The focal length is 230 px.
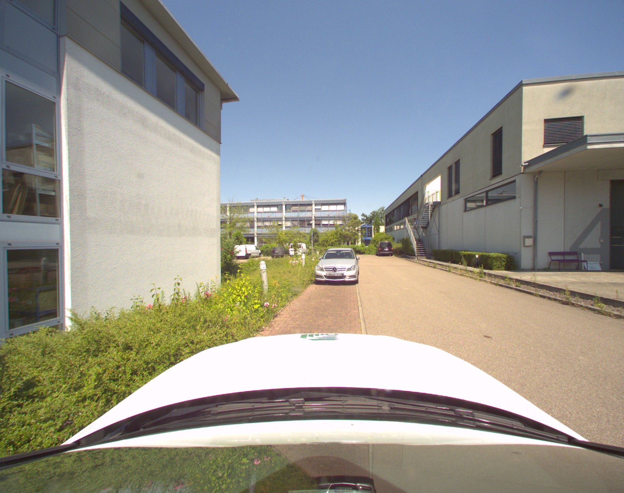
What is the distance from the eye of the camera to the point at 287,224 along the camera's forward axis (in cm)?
4713

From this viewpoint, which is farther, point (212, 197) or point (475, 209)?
point (475, 209)

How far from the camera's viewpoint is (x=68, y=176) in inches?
211

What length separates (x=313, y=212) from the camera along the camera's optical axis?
45727mm

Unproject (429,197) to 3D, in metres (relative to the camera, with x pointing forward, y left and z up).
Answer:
(26.27, -12.68, 5.31)

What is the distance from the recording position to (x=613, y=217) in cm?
1120

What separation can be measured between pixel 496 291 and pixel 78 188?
12.2 meters

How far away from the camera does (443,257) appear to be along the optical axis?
1816cm

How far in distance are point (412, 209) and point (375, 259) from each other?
12.6 meters

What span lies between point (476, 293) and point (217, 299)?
7613 millimetres

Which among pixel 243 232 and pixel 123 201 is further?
pixel 243 232

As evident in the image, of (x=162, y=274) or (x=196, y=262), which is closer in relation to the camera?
(x=162, y=274)

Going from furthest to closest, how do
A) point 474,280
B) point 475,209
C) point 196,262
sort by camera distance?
point 475,209 → point 474,280 → point 196,262

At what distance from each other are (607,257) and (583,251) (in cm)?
99

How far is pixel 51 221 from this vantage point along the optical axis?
5.12 meters

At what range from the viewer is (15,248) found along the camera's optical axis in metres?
4.60

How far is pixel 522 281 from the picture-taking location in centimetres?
838

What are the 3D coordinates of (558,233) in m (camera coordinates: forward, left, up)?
(11.23, -11.67, 0.57)

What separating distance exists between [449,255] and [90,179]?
19.0m

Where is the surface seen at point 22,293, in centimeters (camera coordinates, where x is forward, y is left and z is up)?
(519, 652, -107)

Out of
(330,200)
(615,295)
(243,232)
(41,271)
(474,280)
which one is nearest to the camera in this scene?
(41,271)

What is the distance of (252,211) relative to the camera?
48219mm

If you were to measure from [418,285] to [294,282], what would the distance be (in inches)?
186
